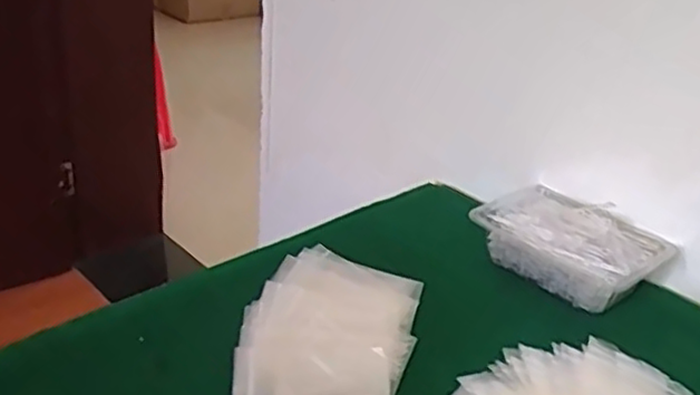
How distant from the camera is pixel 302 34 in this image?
1.049 m

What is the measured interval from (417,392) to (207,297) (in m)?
0.194

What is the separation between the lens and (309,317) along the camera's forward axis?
2.067 ft

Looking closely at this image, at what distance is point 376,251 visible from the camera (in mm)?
776

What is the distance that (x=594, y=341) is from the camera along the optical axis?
60.0 cm

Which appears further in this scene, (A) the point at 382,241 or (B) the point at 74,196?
(B) the point at 74,196

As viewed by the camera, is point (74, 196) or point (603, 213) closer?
point (603, 213)

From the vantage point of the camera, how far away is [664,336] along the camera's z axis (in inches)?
27.08

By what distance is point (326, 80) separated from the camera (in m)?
1.074

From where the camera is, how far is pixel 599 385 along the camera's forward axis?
0.574m

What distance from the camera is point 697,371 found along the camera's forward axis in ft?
2.138

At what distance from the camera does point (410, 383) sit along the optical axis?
1.945ft

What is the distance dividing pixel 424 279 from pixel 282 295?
15.3 cm

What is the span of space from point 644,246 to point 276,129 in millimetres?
587

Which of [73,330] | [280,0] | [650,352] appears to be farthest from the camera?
[280,0]

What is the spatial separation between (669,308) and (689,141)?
0.164 metres

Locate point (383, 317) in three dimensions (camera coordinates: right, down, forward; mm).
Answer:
(30, 105, 655)

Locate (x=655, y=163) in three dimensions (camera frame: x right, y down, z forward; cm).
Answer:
(30.9, -3.4, 75.1)

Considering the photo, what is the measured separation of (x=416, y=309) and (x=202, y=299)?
0.193 meters

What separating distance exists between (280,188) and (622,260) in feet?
1.891

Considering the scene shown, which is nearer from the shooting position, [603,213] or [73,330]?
[73,330]

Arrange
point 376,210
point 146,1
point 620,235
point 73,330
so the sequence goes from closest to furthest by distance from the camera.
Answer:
point 73,330 → point 620,235 → point 376,210 → point 146,1

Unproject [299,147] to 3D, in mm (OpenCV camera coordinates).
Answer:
(-77, -75, 1129)
